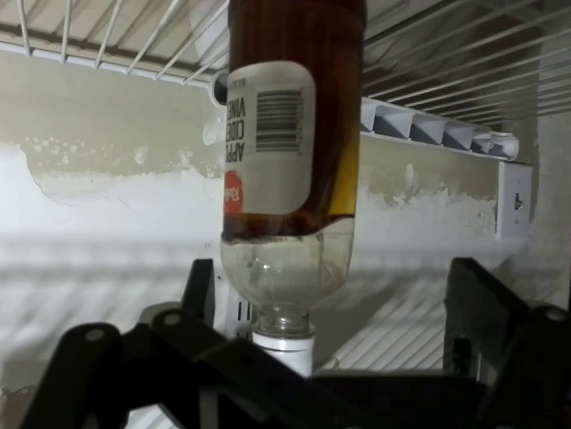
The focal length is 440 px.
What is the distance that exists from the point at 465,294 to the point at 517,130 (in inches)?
24.03

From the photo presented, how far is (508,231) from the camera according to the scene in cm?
67.3

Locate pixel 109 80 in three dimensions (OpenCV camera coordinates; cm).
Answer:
(-15.8, -12.0, 38.1)

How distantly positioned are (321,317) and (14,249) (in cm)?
33.0

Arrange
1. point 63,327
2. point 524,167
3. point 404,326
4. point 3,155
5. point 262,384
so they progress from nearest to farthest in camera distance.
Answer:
point 262,384 < point 3,155 < point 63,327 < point 404,326 < point 524,167

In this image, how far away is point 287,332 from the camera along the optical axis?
20.6 centimetres

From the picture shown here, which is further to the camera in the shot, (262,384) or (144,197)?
(144,197)

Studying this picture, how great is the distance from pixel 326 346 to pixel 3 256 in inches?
13.98

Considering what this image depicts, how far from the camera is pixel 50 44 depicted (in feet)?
1.16

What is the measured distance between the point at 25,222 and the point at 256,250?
26.6cm

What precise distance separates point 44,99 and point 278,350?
0.30 meters

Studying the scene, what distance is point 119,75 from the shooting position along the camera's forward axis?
385mm

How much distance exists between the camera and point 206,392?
0.10 m

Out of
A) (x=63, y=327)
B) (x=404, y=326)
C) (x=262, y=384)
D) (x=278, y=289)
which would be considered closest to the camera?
(x=262, y=384)

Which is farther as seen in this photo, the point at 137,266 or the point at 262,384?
the point at 137,266

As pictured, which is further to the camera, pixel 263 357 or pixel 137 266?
pixel 137 266

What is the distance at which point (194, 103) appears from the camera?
423 millimetres

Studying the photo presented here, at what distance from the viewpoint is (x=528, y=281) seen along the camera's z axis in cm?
70.4

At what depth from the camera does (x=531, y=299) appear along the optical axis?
0.71 meters

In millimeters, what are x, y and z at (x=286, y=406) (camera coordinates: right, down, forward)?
(0, 34, 76)

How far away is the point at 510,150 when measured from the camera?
1.896ft

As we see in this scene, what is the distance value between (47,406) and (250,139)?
14.1 centimetres

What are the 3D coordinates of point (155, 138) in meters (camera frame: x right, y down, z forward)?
(-0.124, -0.072, 0.408)
